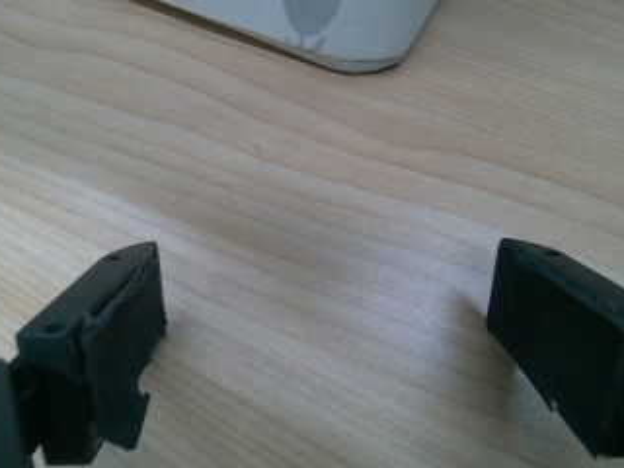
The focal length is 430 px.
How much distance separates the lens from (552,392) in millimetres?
74

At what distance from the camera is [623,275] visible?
112 mm

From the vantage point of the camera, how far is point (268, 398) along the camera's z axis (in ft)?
0.31

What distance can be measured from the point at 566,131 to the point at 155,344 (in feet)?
0.44

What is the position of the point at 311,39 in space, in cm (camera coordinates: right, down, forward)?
(0.0, -6.2, 13.5)

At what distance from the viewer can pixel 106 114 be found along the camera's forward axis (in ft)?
0.43

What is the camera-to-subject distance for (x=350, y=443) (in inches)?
3.54

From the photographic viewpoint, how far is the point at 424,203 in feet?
0.39

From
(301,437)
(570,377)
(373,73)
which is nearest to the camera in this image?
(570,377)

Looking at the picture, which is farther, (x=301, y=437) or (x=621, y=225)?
(x=621, y=225)

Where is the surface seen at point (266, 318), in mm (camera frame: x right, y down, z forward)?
(-11, 20, 102)

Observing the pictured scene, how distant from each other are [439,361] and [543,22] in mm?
136

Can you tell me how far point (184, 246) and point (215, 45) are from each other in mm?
80

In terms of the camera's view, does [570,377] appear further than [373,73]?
No

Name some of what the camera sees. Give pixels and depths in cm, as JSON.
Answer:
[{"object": "white fabric box", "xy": [338, 30], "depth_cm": 12.9}]

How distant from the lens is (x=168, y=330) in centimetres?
10.0

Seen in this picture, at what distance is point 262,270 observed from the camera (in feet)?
0.35

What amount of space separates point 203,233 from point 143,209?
0.062 feet
